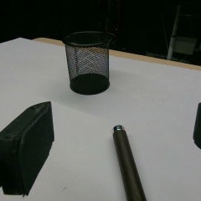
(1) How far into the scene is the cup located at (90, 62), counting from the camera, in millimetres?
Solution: 315 millimetres
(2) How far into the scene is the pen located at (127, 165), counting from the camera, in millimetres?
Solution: 203 millimetres
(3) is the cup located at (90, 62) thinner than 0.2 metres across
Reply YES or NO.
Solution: YES
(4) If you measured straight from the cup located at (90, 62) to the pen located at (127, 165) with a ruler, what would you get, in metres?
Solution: 0.186 metres
